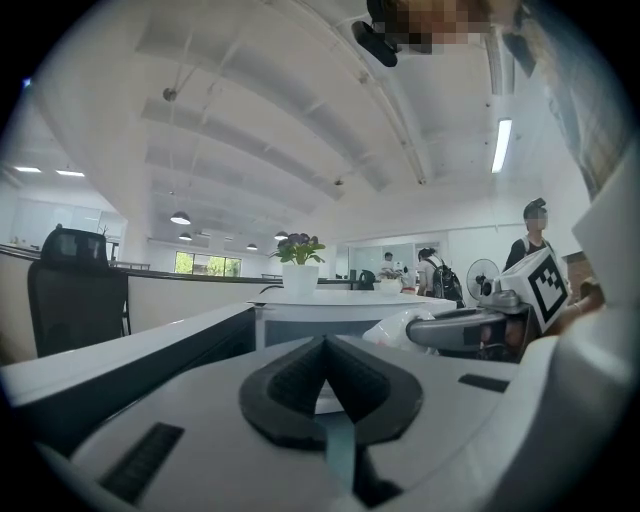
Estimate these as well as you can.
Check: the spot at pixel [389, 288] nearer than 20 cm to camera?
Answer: No.
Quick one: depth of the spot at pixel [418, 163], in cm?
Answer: 247.6 cm.
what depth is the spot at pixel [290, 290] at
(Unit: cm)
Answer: 33.9 cm.
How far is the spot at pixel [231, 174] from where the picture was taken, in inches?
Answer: 129.9 in.
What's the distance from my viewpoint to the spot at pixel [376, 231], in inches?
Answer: 155.7 in.
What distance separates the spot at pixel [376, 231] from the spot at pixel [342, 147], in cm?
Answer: 228.4 cm.
